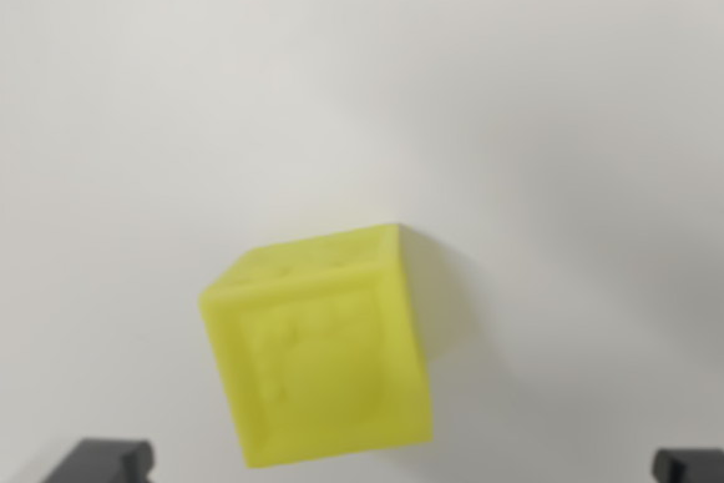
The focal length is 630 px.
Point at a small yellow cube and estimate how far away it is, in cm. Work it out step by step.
Location: (308, 318)
Edges: (219, 366), (414, 331)
Size in pixels = sqrt((414 - 219)^2 + (366 - 331)^2) = 198 px
True size: about 5.3 cm
Depth = focal length * true size / size in pixels = 630 * 5.3 / 198 = 16.9 cm
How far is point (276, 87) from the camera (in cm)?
19.7
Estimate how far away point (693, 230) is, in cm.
21.1
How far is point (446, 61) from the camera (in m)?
0.196
